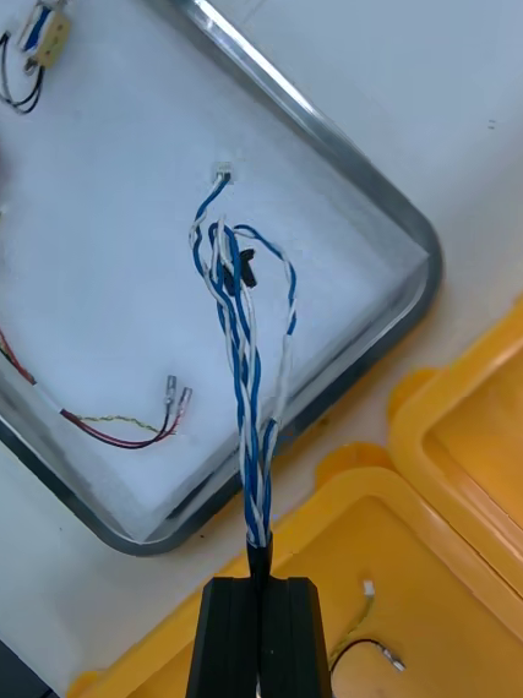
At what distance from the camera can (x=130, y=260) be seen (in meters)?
0.292

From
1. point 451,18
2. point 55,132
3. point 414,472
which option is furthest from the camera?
point 55,132

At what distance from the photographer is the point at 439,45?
0.862 feet

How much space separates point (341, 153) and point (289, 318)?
0.093 metres

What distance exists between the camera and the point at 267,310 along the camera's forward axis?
0.937 feet

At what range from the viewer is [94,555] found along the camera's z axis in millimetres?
328

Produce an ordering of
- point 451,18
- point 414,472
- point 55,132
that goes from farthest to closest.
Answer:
point 55,132 > point 451,18 > point 414,472

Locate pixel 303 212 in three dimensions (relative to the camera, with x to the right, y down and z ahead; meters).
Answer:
(0.024, -0.078, 0.277)

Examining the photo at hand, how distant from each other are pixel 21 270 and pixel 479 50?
29.2 cm

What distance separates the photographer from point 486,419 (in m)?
0.281

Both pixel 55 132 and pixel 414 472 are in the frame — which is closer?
pixel 414 472

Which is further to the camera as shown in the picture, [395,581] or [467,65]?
[395,581]

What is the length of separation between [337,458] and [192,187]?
0.599 feet

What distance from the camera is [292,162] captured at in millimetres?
275

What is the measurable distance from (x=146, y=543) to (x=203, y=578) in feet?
0.199

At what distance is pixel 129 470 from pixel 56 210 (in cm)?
16.7

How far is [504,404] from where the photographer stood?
278mm

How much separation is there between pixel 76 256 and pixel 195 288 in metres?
0.077

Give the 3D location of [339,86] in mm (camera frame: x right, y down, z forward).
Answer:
(44, -147, 271)

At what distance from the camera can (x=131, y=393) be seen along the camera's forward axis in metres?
0.300

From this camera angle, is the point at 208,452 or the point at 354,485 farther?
the point at 208,452

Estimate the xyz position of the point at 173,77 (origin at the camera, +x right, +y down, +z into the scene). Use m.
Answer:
(-0.050, -0.155, 0.277)

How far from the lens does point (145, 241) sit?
11.40 inches
